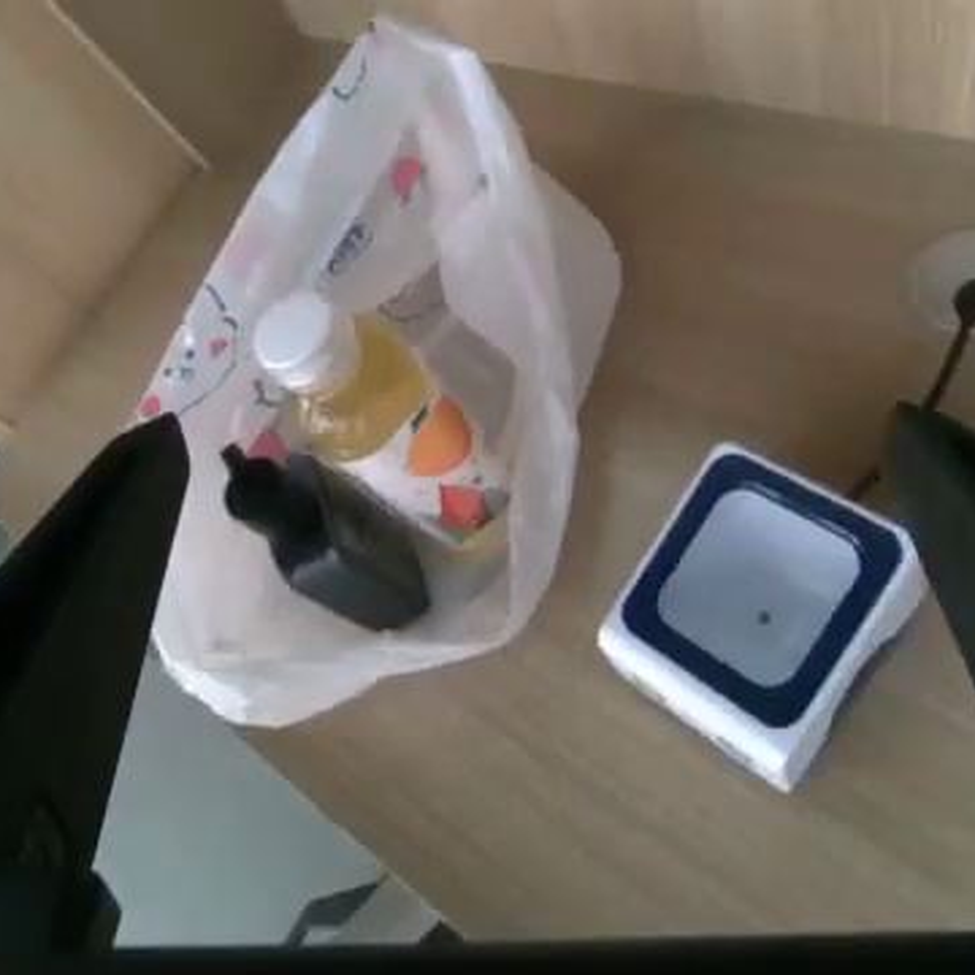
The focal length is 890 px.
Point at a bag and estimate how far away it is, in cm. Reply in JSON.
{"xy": [404, 218], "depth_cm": 51.1}
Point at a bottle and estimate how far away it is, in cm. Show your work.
Position in the image: (388, 429)
Edges: (331, 465), (432, 375)
Size in pixels = √((432 − 331)² + (465 − 375)²) = 135 px
Actual size ≈ 6.1 cm
Depth = focal length × actual size / size in pixels = 890 × 6.1 / 135 = 40.2 cm
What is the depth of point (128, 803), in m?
1.427
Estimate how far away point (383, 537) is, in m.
0.453
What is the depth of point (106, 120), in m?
0.685
